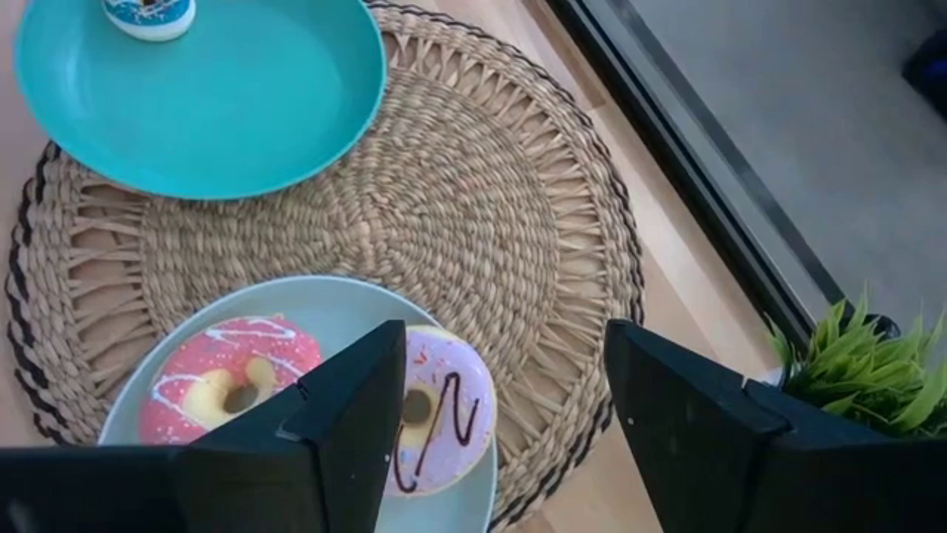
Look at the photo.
Operator: Give the distance from the end effector fingertips to the pink donut seen at (230,388). Tell me briefly.
Robot: 176 mm away.
Operator: how far is the lilac donut seen at (437,407) away from the gripper tips
Answer in a sentence.
Robot: It's 136 mm.
